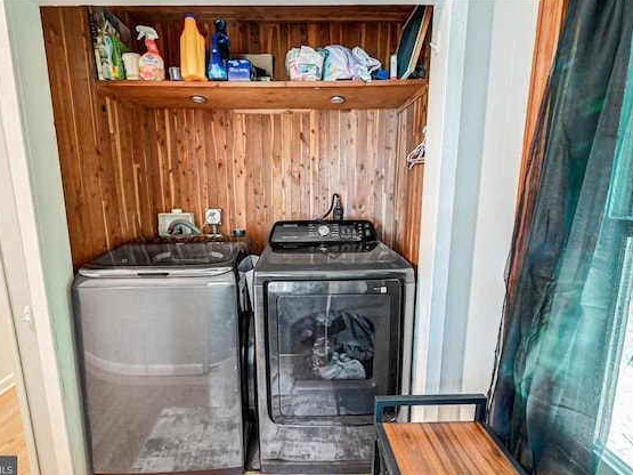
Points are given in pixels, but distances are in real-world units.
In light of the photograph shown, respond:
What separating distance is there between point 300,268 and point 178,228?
110 centimetres

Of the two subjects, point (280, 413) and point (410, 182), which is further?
point (410, 182)

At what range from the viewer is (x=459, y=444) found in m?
0.95

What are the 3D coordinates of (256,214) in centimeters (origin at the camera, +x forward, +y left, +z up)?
(202, 42, 16)

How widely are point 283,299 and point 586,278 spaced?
983 mm

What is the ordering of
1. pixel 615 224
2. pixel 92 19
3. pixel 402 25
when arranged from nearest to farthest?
pixel 615 224, pixel 92 19, pixel 402 25

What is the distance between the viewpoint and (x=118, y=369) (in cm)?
126

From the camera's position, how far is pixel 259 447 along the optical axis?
1.43 meters

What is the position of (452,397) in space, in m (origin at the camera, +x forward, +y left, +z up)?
(1.00, -0.45, -0.53)

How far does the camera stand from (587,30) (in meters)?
0.73

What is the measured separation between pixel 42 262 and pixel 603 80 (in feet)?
6.00

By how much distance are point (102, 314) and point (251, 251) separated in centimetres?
94

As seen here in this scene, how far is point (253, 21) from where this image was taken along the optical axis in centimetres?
176

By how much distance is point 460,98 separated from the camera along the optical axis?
1.11m

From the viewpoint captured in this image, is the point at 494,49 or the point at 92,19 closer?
the point at 494,49

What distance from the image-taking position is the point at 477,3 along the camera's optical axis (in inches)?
41.4

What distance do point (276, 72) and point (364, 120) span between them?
0.62m

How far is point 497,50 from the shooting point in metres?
1.07

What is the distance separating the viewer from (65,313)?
47.1 inches

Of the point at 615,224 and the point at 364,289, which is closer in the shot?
the point at 615,224

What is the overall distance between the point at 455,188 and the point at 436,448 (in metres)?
0.88

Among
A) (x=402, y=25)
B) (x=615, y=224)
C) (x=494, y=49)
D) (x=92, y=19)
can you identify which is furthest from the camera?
(x=402, y=25)

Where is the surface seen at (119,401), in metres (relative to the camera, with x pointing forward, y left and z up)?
(1.28, 0.89, -0.74)
